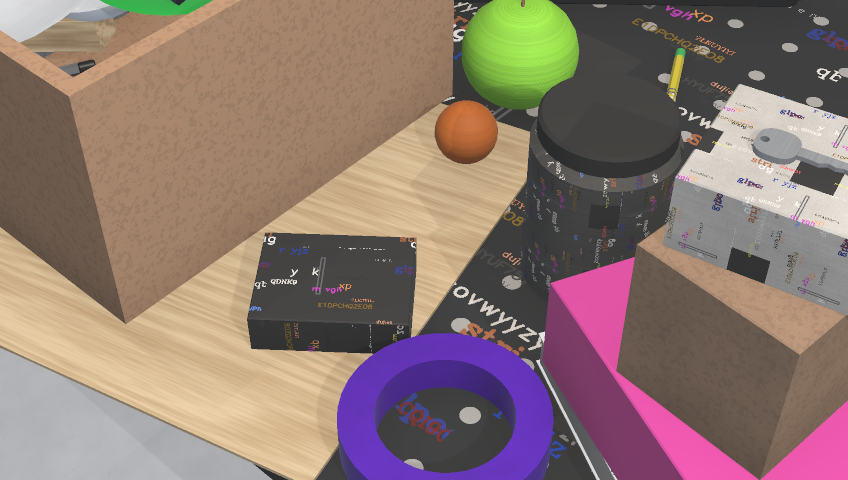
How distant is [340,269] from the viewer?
73.6 centimetres

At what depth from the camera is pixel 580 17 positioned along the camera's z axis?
979 millimetres

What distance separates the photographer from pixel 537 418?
66.0cm

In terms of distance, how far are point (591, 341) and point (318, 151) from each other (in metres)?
0.268

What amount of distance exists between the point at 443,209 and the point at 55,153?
10.08 inches

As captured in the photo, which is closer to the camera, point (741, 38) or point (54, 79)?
point (54, 79)

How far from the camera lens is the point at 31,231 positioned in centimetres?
76.7

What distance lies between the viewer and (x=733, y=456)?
56.2 centimetres

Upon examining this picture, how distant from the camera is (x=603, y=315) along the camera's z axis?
2.064ft

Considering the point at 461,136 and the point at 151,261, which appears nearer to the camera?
the point at 151,261

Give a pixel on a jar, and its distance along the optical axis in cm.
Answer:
[597,174], 66.9 cm

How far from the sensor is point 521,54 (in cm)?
84.0

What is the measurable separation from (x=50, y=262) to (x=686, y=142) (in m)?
0.434

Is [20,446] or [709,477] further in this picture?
[20,446]

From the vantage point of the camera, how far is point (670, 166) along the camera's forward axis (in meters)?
0.683

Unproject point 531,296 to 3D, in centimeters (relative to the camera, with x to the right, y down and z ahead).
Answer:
(6.6, 3.5, 76.1)

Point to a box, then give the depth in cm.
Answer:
(332, 293), 72.2 cm

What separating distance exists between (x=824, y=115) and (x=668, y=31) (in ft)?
1.437

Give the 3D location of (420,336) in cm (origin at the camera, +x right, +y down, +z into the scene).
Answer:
(-0.2, 5.5, 70.2)
